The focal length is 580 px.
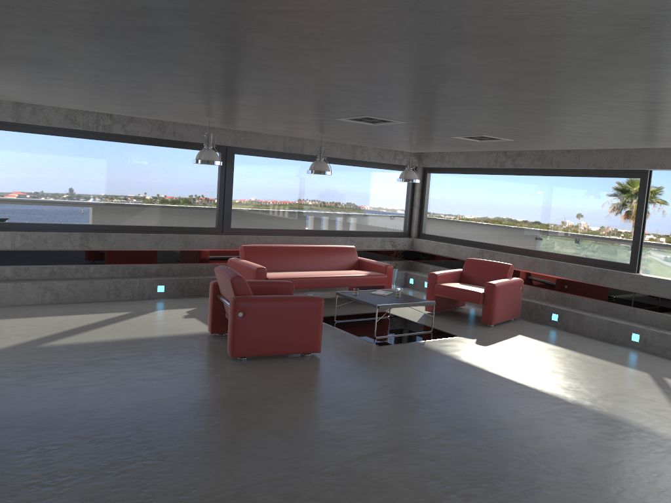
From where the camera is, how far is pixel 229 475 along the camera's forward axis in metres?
3.72

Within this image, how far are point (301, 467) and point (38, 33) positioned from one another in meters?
3.14

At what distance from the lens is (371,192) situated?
11.6 metres

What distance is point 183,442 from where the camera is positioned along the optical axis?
413 cm

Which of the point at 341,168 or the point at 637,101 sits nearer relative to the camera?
the point at 637,101

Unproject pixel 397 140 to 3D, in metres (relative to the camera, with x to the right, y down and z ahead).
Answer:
(0.90, -1.62, 8.48)

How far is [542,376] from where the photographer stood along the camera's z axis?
635 cm

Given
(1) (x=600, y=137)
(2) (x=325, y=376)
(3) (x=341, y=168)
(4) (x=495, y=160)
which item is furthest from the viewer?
(3) (x=341, y=168)

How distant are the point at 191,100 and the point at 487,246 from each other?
6.67m

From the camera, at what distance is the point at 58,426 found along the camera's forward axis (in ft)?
13.9

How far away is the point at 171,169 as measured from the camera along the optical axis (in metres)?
9.31

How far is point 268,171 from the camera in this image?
10.3m

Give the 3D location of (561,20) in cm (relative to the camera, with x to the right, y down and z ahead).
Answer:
(96, -98, 247)

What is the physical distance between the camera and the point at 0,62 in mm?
4426

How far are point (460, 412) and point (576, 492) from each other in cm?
137

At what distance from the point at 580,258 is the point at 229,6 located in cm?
798

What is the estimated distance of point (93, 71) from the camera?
4506 mm

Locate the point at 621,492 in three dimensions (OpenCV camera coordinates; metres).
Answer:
(1.90, 1.60, 3.86)

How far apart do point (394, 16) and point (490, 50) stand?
2.35 feet

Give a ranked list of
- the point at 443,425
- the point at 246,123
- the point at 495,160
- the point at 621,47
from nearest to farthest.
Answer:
the point at 621,47, the point at 443,425, the point at 246,123, the point at 495,160

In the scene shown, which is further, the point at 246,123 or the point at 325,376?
the point at 246,123

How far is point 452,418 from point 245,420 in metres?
1.75

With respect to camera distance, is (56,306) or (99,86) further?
(56,306)
